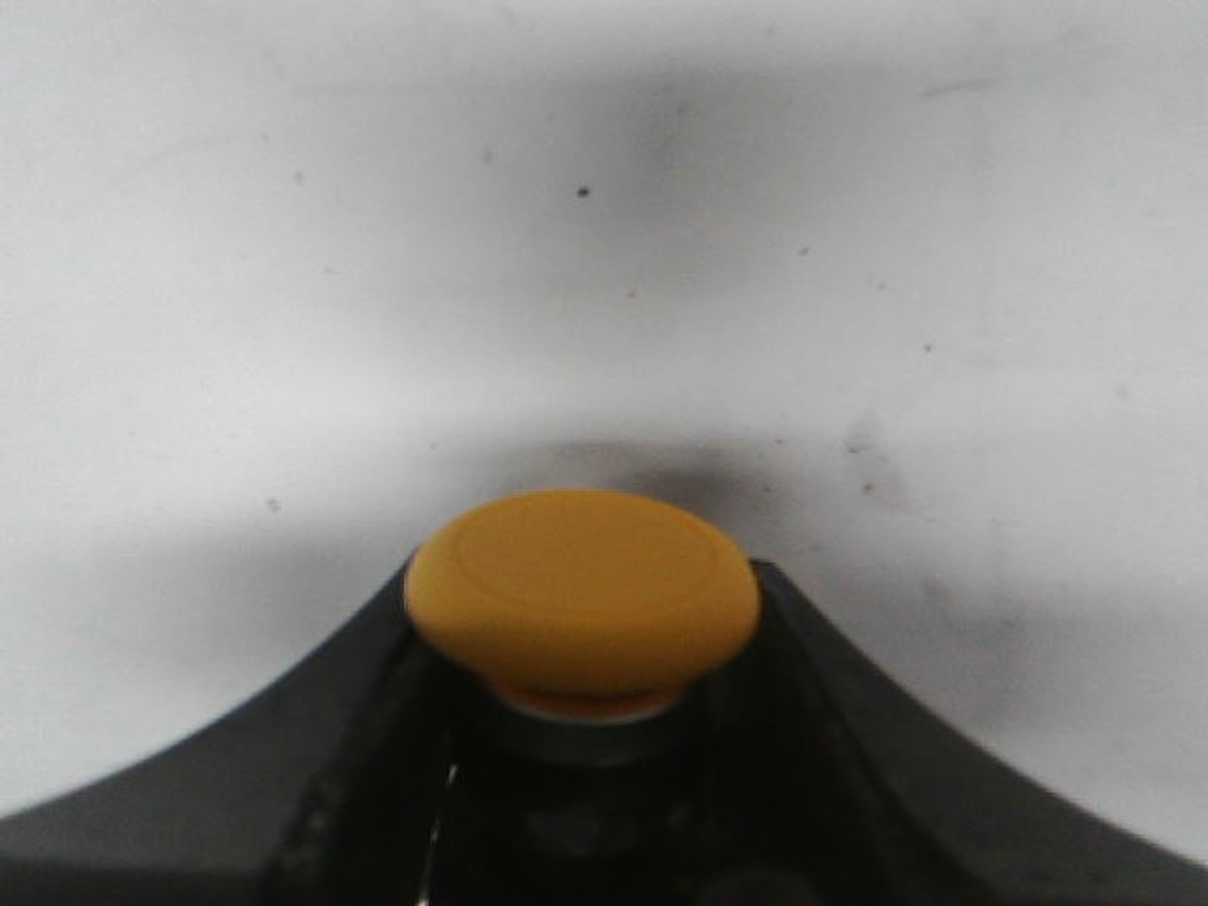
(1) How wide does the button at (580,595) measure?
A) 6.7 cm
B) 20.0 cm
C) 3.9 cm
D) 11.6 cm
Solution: C) 3.9 cm
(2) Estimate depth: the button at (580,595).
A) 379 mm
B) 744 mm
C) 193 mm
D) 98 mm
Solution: D) 98 mm
